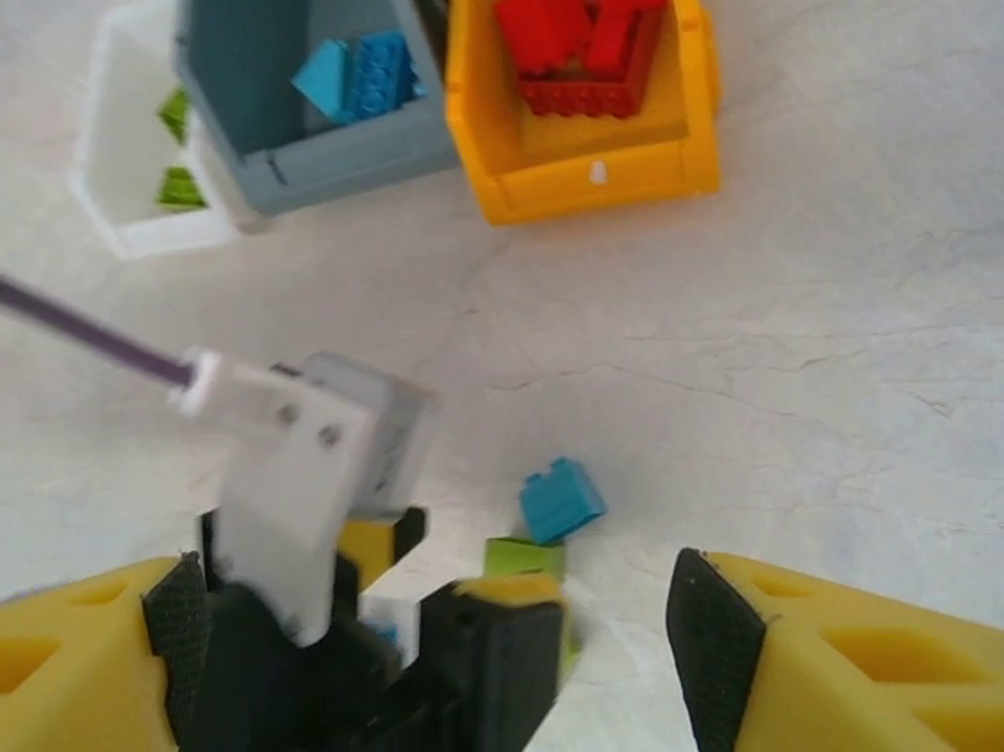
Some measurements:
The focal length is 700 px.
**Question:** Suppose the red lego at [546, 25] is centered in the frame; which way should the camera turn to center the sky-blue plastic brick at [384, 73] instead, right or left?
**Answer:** left

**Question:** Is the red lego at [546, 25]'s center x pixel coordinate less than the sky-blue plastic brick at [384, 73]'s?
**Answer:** no

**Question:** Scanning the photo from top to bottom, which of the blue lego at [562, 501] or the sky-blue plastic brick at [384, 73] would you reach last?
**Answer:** the blue lego

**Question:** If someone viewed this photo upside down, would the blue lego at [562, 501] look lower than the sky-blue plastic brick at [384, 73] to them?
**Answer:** no

